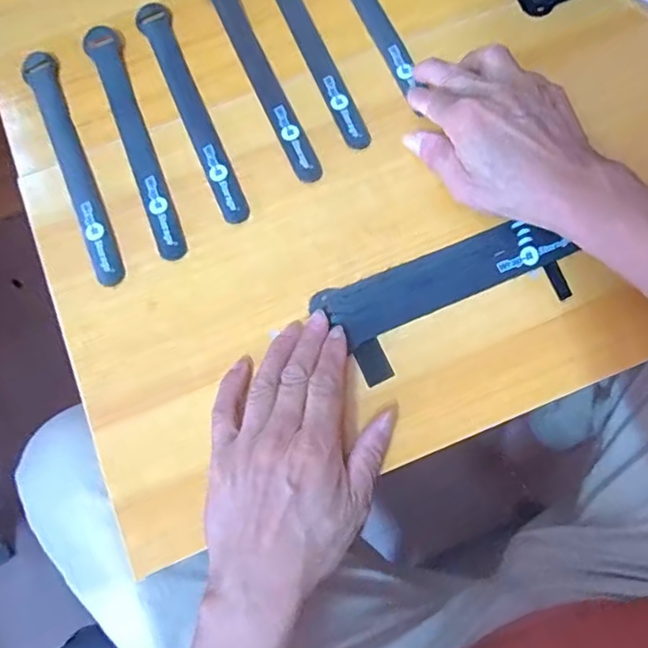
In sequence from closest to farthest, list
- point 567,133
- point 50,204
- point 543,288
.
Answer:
1. point 567,133
2. point 543,288
3. point 50,204

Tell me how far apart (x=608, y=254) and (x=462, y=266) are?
100 mm

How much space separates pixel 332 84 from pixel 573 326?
25.7 cm

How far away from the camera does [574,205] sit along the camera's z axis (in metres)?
0.337

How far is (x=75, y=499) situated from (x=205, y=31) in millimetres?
364

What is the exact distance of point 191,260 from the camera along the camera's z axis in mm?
422

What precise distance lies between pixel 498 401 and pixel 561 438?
13.94 inches

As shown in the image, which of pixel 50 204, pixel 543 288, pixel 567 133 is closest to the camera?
pixel 567 133

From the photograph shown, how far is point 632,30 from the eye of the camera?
0.452 metres

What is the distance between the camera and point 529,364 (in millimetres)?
371

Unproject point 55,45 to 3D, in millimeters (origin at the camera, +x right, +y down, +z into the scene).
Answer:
(-207, -217, 470)

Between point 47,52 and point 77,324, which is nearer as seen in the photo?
point 77,324

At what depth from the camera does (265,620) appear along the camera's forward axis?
0.314 meters

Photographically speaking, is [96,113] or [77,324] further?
[96,113]

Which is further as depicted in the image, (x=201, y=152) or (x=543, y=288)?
(x=201, y=152)

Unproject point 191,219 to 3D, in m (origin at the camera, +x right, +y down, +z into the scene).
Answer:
(-0.095, -0.076, 0.427)

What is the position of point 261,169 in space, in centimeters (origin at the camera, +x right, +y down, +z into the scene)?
(-4.5, -11.4, 43.0)

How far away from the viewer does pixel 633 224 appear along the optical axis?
1.057 ft

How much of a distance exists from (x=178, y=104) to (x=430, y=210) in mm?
209

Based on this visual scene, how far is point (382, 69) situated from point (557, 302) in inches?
8.80

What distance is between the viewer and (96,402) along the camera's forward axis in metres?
0.393

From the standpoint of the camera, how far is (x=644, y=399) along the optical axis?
0.465 metres

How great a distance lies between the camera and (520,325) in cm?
37.9
